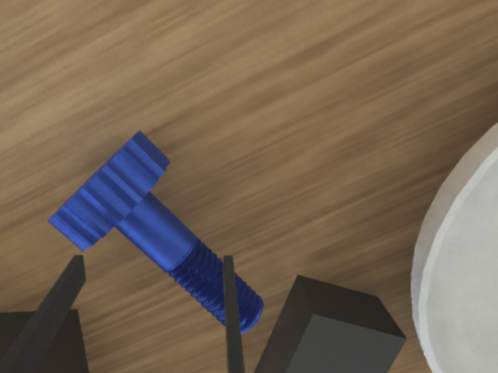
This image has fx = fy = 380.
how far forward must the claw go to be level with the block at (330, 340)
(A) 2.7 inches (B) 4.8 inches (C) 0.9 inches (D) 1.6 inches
(C) 0.9 inches

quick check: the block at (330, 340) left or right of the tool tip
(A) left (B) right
(B) right

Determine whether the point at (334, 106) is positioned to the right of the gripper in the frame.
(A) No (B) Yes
(B) Yes

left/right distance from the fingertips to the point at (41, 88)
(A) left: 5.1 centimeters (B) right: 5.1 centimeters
(A) left: 5.1 centimeters

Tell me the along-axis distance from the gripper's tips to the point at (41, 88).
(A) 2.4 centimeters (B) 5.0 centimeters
(B) 5.0 centimeters

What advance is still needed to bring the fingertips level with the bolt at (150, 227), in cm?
1.8 centimeters.

